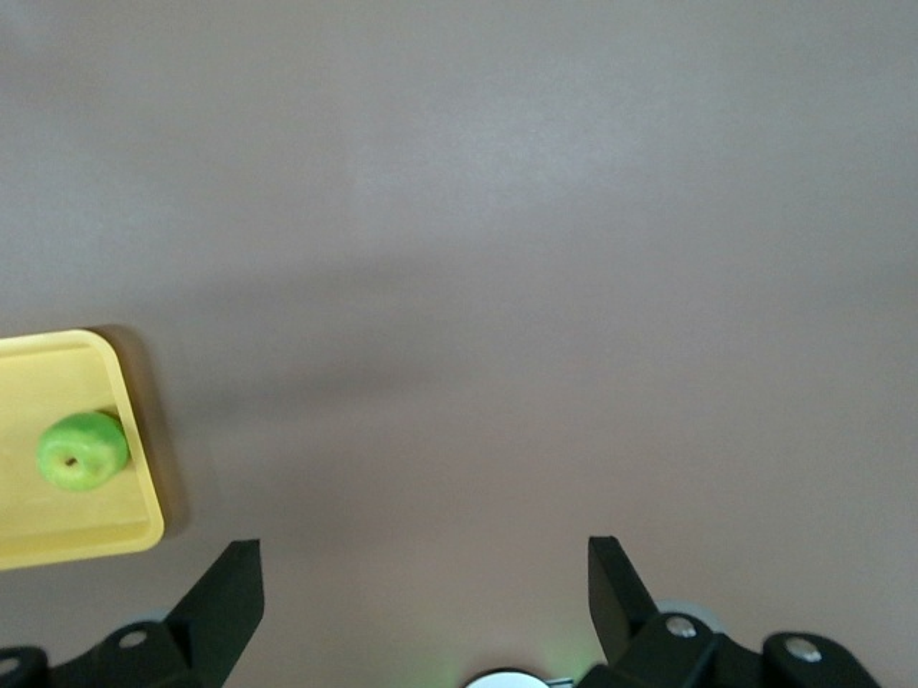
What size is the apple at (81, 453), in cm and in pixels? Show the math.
True size ≈ 7.7 cm
Opposite edges: (69, 416), (93, 487)
Apparent size = √((93 − 69)² + (487 − 416)²) = 75 px
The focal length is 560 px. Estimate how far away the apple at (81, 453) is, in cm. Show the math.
Depth = focal length × true size / apparent size = 560 × 7.7 / 75 = 57.5 cm
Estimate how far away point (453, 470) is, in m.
0.657
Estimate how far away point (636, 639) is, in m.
0.105
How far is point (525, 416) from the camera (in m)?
0.644
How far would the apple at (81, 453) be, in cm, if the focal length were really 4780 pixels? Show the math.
Depth = focal length × true size / apparent size = 4780 × 7.7 / 75 = 490.7 cm
